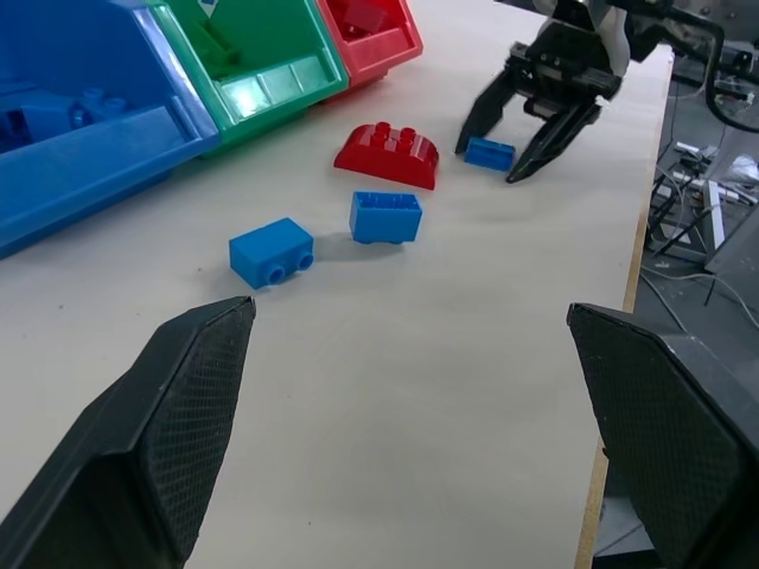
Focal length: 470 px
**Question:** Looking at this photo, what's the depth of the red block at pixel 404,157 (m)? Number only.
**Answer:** 0.27

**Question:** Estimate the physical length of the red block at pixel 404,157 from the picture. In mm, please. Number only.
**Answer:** 54

